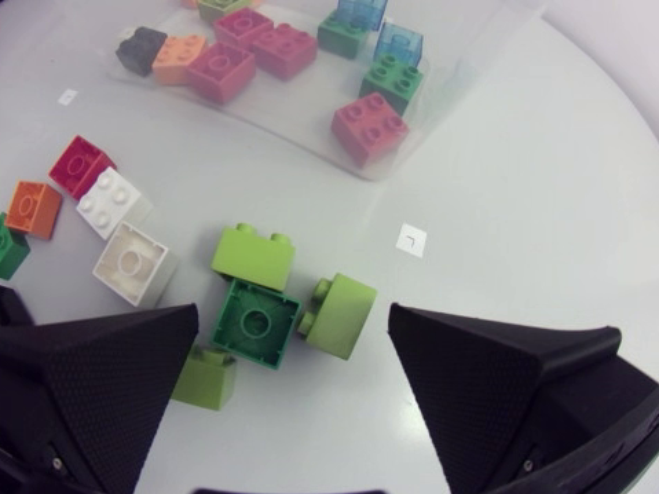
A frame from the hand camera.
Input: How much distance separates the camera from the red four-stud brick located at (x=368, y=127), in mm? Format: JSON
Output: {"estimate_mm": 127}
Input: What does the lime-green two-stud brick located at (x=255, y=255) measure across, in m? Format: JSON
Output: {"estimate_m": 0.019}
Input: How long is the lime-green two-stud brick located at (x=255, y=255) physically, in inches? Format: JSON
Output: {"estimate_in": 1.2}
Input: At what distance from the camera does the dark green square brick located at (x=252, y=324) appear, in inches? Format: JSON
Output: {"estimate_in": 5.2}
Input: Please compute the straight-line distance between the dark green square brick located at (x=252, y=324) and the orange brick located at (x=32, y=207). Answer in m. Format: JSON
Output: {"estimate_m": 0.154}
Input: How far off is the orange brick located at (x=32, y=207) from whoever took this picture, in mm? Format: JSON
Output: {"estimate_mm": 141}
